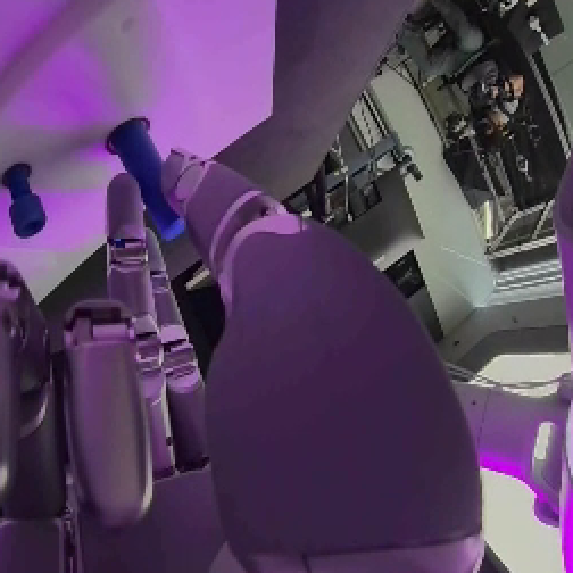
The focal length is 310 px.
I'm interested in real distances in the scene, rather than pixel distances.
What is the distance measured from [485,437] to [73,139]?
49.0 cm

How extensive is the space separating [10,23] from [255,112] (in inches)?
6.77

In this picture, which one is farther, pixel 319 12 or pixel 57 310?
pixel 57 310

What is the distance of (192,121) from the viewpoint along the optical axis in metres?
0.15

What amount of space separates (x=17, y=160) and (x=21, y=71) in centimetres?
3.3

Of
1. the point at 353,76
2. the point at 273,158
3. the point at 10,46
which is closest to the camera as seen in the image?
the point at 10,46

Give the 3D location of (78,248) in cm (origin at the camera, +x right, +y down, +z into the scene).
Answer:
(-14.6, -2.2, 18.3)

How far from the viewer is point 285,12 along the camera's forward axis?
0.13 metres

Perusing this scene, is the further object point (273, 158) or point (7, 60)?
point (273, 158)

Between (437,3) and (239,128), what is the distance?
2455 millimetres

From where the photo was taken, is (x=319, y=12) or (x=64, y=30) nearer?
(x=64, y=30)

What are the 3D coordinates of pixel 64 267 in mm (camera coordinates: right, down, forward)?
(-167, -12, 192)

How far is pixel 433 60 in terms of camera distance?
6.646 ft

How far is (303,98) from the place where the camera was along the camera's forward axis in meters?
0.24

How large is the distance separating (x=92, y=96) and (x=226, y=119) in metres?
0.11

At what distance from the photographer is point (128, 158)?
0.369 ft

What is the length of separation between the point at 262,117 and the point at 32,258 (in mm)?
177

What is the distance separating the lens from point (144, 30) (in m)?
0.08

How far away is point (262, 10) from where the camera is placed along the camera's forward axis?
0.11 metres

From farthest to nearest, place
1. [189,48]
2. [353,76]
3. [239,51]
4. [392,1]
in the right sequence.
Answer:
[353,76], [392,1], [239,51], [189,48]

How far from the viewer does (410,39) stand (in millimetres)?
2054

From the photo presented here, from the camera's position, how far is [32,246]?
13.1 cm

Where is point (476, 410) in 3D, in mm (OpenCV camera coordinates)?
(266, 133, 374)
